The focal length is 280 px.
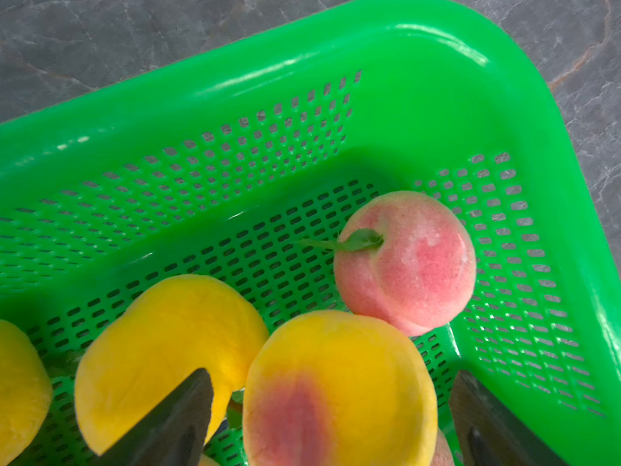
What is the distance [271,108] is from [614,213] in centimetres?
29.3

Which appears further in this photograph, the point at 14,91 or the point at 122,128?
the point at 14,91

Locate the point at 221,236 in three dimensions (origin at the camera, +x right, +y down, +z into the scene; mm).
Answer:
(-56, 2, 180)

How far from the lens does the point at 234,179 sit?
0.150 metres

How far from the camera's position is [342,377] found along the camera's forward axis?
0.090 metres

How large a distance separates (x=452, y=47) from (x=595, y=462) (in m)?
0.190

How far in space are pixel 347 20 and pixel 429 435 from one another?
0.136 m

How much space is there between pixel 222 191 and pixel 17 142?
8.0 centimetres

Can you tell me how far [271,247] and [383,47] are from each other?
12.2 centimetres

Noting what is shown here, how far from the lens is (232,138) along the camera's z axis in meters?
0.116

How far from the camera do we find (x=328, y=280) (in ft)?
0.611

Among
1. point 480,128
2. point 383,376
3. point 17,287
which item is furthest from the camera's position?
point 17,287

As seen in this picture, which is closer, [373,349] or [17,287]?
[373,349]

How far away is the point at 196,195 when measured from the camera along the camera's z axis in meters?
0.148

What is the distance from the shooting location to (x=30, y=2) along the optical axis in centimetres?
17.0

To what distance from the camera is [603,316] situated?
106mm

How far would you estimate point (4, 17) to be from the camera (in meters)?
0.169

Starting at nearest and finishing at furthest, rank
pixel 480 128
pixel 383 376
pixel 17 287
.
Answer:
1. pixel 383 376
2. pixel 480 128
3. pixel 17 287

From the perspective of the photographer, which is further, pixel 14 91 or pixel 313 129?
pixel 14 91

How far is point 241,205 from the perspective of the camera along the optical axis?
17.8cm

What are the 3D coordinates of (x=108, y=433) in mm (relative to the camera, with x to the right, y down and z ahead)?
(-76, 71, 111)

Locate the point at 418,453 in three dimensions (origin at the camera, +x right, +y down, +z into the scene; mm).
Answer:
(34, 65, 87)

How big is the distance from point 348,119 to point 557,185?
95mm
